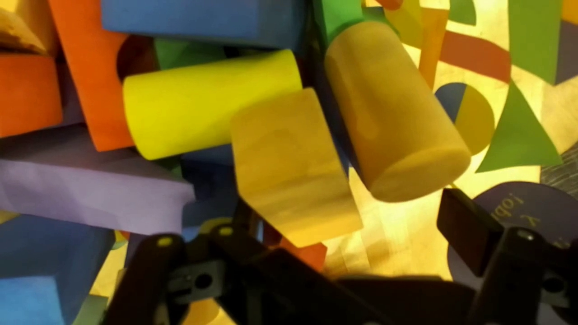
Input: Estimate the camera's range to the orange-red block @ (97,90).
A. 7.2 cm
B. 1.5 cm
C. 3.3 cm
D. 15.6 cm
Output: D.
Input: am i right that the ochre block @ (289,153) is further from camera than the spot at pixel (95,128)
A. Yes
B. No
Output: B.
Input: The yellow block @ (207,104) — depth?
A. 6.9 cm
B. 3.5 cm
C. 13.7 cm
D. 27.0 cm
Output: C.
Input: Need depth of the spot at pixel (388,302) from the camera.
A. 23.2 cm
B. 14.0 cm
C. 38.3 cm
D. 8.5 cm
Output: D.
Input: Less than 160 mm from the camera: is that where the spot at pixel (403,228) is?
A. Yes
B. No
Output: B.
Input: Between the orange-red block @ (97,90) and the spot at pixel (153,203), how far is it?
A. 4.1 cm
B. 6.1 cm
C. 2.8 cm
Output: B.
